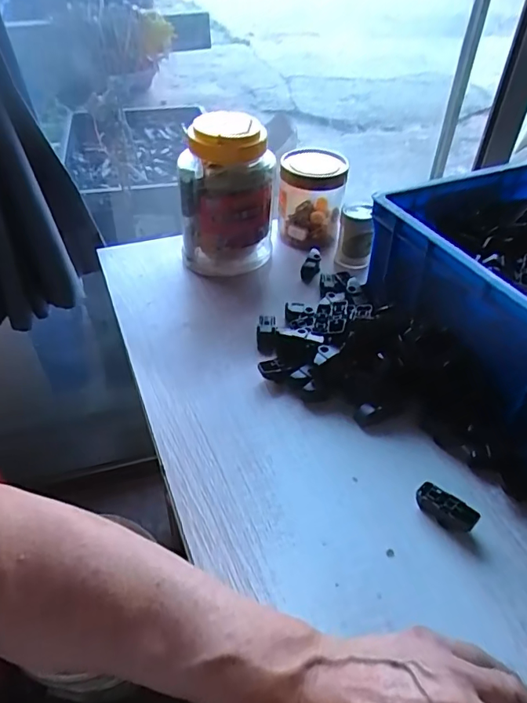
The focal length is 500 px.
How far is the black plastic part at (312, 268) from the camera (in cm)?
64.3
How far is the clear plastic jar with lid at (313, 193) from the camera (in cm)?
67.2
